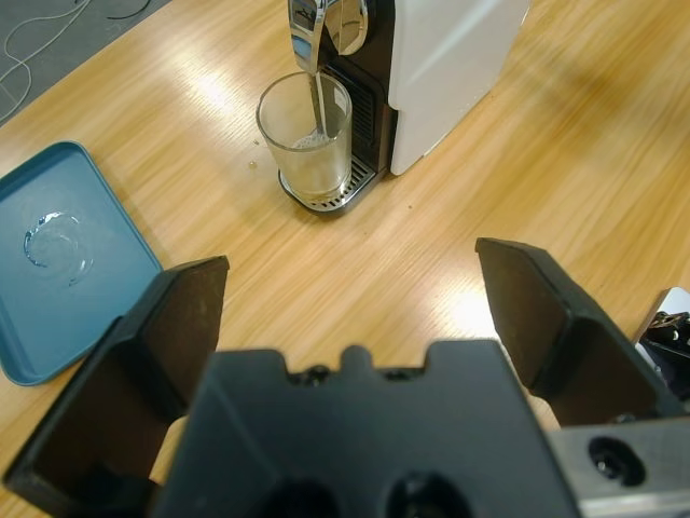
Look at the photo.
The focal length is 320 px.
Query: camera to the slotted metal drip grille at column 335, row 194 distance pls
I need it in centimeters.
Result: Around 31.2 cm.
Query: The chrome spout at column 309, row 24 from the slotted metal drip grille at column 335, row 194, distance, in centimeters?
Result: Around 14.2 cm.
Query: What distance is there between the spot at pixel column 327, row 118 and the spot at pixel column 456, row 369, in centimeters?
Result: Around 29.4 cm.
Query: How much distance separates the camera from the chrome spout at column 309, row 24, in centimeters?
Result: Around 18.7 cm.
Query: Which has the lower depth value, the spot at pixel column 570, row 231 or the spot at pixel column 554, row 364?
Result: The spot at pixel column 554, row 364.
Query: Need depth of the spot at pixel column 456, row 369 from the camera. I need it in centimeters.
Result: Around 5.4 cm.
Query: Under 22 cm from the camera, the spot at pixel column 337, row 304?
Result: Nope.
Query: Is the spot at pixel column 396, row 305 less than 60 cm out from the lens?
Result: Yep.
